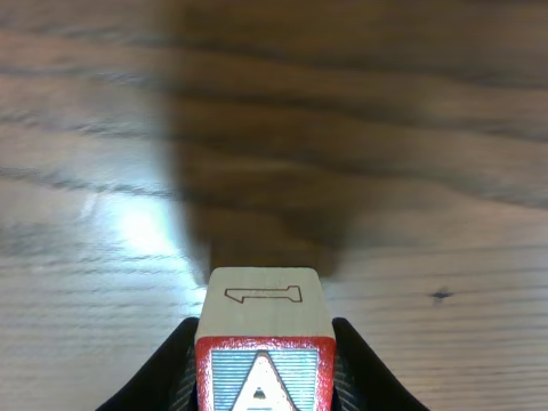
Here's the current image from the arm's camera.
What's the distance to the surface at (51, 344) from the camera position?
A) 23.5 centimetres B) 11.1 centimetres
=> B
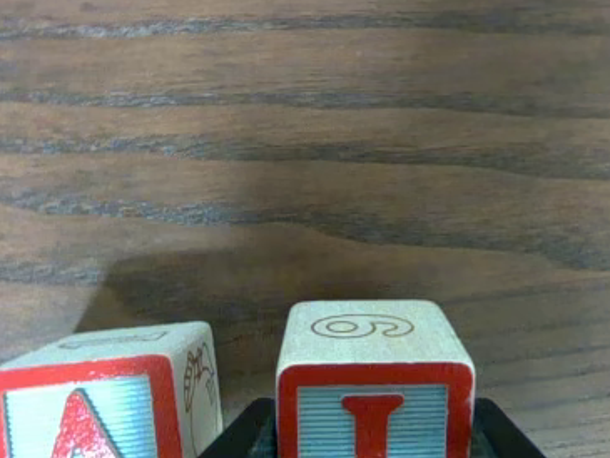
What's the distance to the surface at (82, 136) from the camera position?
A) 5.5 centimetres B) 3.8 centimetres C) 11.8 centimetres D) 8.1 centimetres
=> C
